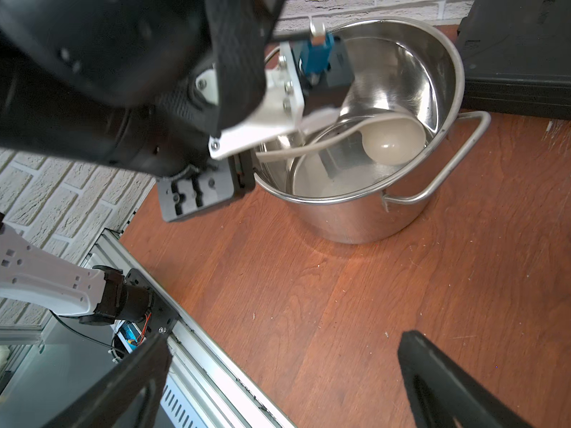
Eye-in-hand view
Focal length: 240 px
<question>Which has the larger distance to the camera, the surface at [223, 167] or the surface at [438, 396]?</question>
<answer>Measured from the camera, the farther of the surface at [223, 167] and the surface at [438, 396] is the surface at [223, 167].</answer>
<question>Measure the straight-line distance from the surface at [264, 292] to the surface at [98, 402].</question>
<answer>Measured in 3D, the distance from the surface at [264, 292] to the surface at [98, 402] is 0.36m.</answer>
<question>What's the camera's distance to the surface at [300, 355]?</question>
<answer>The distance between the lens and the surface at [300, 355] is 0.36m.</answer>
<question>0.12m — is the surface at [98, 402] closer than that to the camera? True or false?</question>
<answer>True.</answer>
